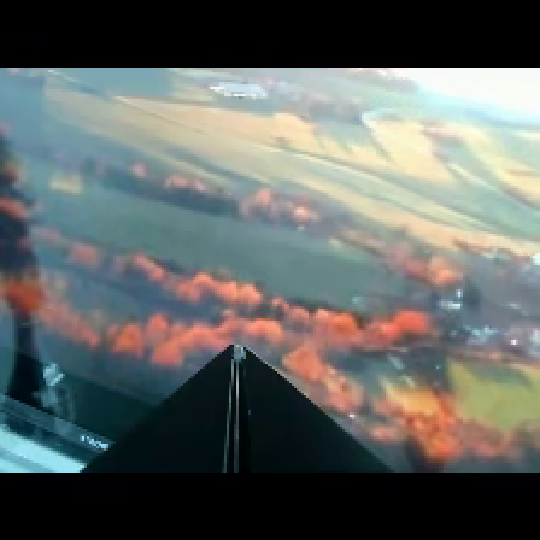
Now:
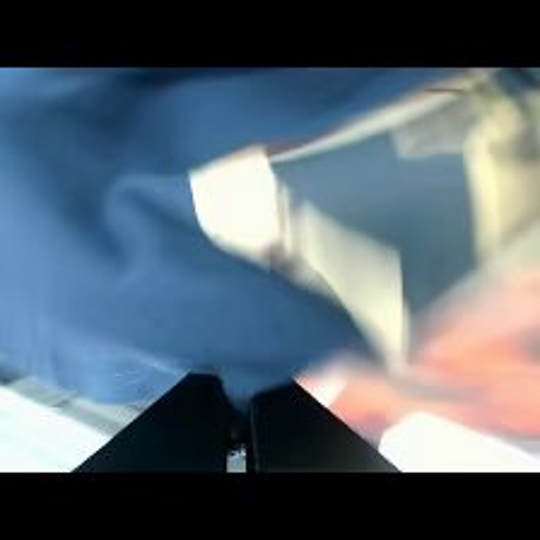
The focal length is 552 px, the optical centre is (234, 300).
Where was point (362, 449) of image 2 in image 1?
on the gripper
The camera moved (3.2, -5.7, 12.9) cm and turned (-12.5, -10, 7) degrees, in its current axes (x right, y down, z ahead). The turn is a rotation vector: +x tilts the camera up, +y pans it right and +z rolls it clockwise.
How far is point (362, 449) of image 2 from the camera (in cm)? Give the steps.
Same point in image 1: it moves with the camera, so can't triangulate
Estimated depth ≈ 15.0 cm
